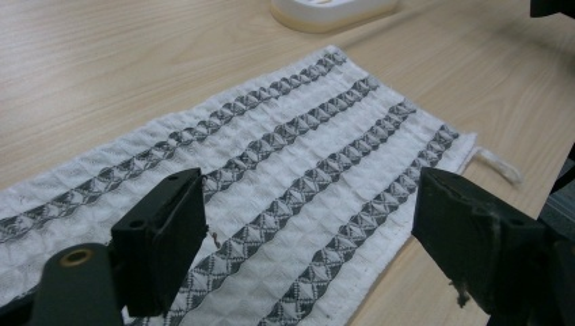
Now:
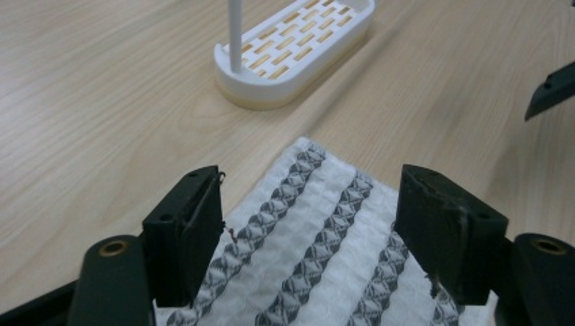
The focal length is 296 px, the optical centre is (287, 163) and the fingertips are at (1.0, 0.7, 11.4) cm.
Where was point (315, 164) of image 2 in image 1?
[338, 63]
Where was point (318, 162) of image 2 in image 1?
[340, 62]
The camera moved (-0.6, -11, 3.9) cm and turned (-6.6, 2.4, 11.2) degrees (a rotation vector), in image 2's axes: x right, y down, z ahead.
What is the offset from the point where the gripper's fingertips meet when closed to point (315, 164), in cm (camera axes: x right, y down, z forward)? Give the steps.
Same point in image 1: (338, 63)
Lens distortion: small
With the camera's turn undone = (338, 63) rotated by (6.6, -2.4, -11.2) degrees = (303, 17)
Parallax in y = 17 − 164 = -147 px
Pixels from centre = 17 − 163 = -146 px
Depth = (focal length × move down − pixels from centre × move ahead) / parallax = (296 × (-11) − (-146) × 3.9) / (-147) = (-3256 − (-569.4)) / (-147) = -2686.6 / (-147) = 18.3 cm
Right of the camera = (x − centre x) × depth / focal length = (315 − 287) × 18.3 / 296 = 1.7 cm
Down from the camera = (y − centre y) × depth / focal length = (164 − 163) × 18.3 / 296 = 0.1 cm
From the fingertips = (right, down, depth) − fingertips = (1.7, 0.1, 18.3) − (1.0, 0.7, 11.4) = (0.7, -0.6, 6.9) cm
Would closing now pinch that exact spot? no
